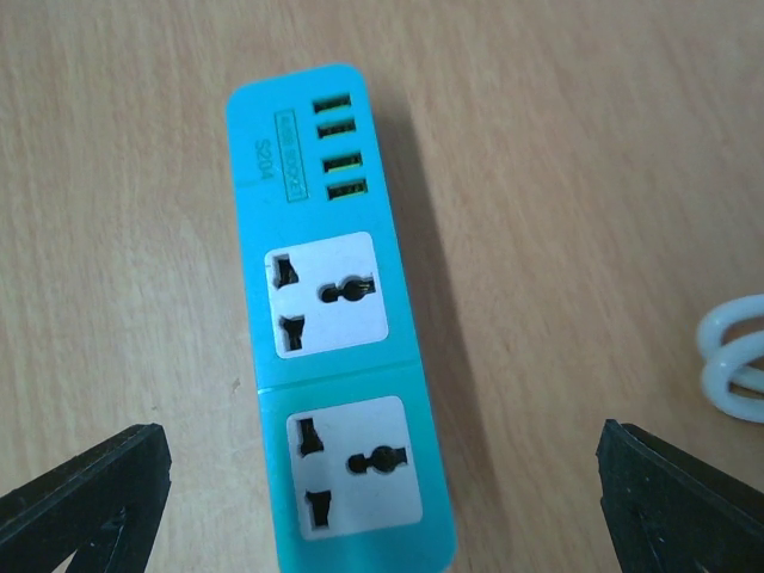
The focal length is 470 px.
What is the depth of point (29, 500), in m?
0.062
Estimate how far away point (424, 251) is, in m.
0.171
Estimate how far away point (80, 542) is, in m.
0.069
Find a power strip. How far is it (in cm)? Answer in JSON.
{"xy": [359, 492], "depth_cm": 12.7}
